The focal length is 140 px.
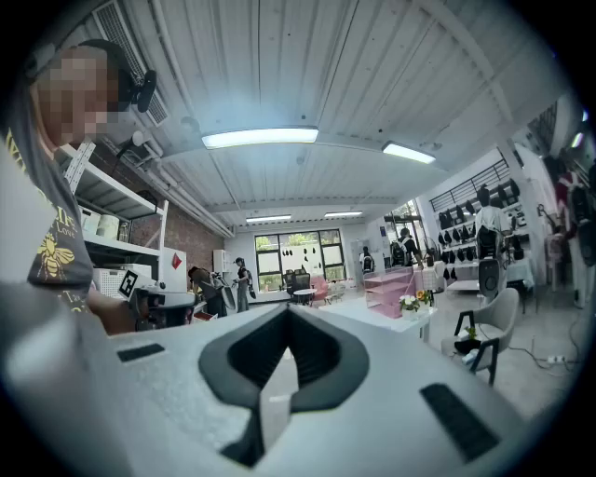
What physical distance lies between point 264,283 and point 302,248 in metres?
1.849

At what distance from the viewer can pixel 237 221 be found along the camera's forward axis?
4.509 m

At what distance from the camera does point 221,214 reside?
380.1cm

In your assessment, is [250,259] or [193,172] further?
[250,259]

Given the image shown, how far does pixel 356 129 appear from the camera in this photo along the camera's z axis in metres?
1.565

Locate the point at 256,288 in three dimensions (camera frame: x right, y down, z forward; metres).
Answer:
(-1.219, 1.742, 4.676)

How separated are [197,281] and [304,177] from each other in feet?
9.072

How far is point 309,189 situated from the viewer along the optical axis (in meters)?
3.113

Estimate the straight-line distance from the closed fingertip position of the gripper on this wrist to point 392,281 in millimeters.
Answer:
1020

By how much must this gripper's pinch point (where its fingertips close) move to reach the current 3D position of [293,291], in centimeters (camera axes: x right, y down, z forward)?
(6.4, 134.0, 347.1)

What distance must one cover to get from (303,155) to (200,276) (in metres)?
2.656

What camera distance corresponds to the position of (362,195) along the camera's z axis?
11.793 feet

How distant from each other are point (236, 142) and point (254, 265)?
4.154 meters

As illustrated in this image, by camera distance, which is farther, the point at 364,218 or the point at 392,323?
the point at 364,218

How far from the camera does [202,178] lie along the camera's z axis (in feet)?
7.153

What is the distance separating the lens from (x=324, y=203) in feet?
11.725

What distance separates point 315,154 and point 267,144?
30.17 inches

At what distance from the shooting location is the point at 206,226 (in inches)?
138.87

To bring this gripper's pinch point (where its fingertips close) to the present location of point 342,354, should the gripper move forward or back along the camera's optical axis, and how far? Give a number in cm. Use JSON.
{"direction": "back", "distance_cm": 4.8}

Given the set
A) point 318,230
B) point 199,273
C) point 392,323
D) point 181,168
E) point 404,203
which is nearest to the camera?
point 392,323

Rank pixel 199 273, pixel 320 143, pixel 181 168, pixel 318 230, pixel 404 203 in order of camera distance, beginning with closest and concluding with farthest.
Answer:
pixel 320 143 < pixel 181 168 < pixel 199 273 < pixel 404 203 < pixel 318 230

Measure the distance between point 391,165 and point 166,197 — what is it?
4229 millimetres

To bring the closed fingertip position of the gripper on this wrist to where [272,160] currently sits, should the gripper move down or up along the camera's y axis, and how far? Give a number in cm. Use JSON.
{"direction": "up", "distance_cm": 130.4}

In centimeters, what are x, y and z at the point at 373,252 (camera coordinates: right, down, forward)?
(329.1, 54.9, 515.6)

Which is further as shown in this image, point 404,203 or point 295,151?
point 404,203

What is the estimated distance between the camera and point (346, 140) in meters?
1.643

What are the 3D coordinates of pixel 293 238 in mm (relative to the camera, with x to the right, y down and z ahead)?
(78, -10, 5123)
